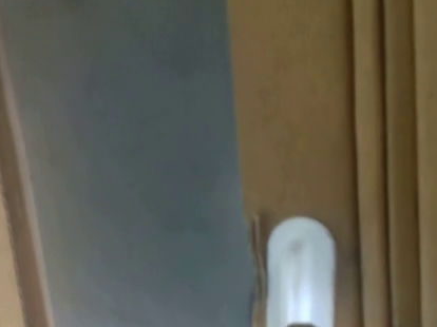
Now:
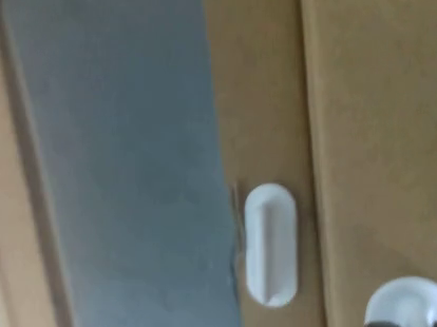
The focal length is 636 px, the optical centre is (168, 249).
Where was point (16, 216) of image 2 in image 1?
out of view
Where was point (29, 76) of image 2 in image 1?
[6, 74]
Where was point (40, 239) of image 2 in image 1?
[19, 271]
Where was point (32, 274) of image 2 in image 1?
[9, 311]
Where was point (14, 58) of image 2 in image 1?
out of view
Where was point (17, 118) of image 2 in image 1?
out of view
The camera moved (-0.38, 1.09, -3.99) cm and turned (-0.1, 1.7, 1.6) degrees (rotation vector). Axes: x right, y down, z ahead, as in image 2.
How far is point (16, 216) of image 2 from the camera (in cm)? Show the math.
Match in image 1: out of view, so can't triangulate
Depth ≈ 22.9 cm
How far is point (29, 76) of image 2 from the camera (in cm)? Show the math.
Match in image 1: (6, 74)
Lens distortion: small
Without the rotation = (6, 74) rotated by (0.1, -1.7, -1.6) degrees = (-19, 76)
Parallax in x = -19 − 29 = -48 px
Pixels from centre = -19 − 168 = -187 px
Depth = (focal length × move right − pixels from centre × move ahead) / parallax = (636 × (-0.38) − (-187) × (-3.99)) / (-48) = (-241.68 − 746.13) / (-48) = -987.81 / (-48) = 20.6 cm
